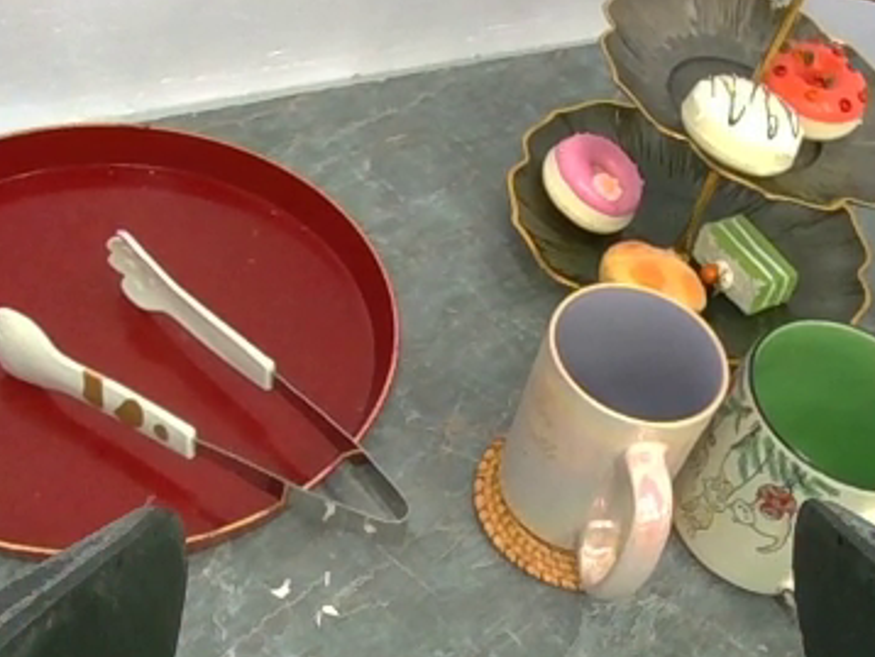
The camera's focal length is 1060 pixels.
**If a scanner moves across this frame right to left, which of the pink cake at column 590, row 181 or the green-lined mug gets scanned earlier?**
the green-lined mug

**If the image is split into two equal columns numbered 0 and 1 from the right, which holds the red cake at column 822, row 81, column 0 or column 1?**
column 0

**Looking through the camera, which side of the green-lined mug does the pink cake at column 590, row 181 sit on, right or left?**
left

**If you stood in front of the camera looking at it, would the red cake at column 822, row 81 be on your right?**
no

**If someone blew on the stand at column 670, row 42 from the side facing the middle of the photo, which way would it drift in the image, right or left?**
right

